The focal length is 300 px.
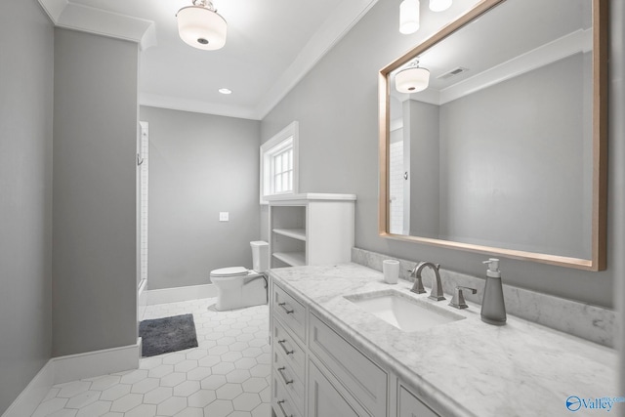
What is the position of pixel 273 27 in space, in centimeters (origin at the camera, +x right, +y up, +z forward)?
(-30, 140, 235)

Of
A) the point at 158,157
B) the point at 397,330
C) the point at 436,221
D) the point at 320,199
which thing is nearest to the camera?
the point at 397,330

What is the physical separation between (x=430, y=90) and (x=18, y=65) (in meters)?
2.17

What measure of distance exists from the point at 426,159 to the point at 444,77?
0.37 meters

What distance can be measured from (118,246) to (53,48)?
1.45 meters

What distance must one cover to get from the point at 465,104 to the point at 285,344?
1.35 m

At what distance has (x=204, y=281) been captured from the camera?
3967 millimetres

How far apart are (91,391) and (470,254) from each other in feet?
8.05

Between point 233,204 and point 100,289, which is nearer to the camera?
point 100,289

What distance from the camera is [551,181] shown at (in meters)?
0.99

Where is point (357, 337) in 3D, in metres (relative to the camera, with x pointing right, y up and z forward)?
(0.13, -0.38, 0.90)

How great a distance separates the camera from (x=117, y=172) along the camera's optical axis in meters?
2.28

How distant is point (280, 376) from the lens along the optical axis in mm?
1528

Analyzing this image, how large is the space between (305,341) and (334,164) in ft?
4.62

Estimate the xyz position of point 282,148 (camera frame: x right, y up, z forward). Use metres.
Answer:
(-0.36, 0.73, 3.72)

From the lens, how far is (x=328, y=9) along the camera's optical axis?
7.03ft

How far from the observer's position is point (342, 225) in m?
2.01

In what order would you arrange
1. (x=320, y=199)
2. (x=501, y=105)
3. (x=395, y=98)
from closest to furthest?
(x=501, y=105) < (x=395, y=98) < (x=320, y=199)

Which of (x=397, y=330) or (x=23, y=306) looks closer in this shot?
(x=397, y=330)

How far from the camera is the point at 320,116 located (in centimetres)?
254

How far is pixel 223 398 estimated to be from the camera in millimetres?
1899

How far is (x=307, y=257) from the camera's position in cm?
188

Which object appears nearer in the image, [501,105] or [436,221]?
[501,105]
